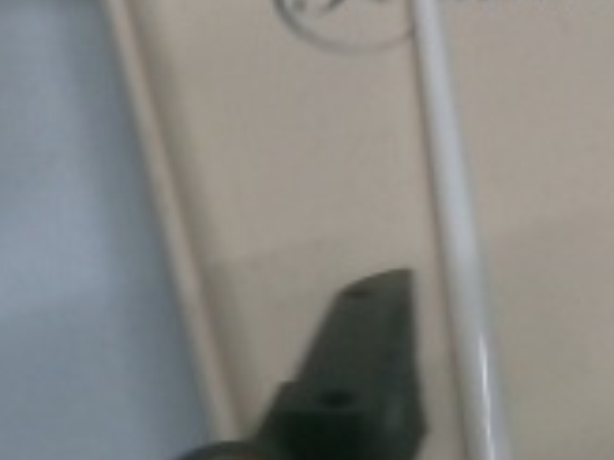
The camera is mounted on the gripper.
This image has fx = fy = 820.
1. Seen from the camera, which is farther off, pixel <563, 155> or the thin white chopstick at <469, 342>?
pixel <563, 155>
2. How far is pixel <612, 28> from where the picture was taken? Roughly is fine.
17 centimetres
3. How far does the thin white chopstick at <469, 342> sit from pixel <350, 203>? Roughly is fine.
3 centimetres
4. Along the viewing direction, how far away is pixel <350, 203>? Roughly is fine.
14 centimetres
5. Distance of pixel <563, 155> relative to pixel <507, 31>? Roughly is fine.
3 centimetres
